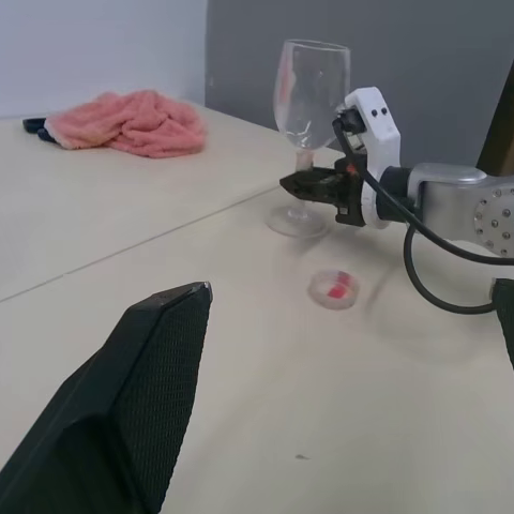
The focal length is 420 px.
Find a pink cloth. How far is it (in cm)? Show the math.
Position in the image: (145, 123)
Edges: (45, 123), (202, 123)
Apparent size = 202 - 45 = 157 px
Physical size ≈ 19.7 cm
Distance from the camera = focal length × physical size / apparent size = 420 × 19.7 / 157 = 52.7 cm
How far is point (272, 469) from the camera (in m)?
0.212
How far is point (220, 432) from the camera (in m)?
0.224
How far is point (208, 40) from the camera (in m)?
0.828
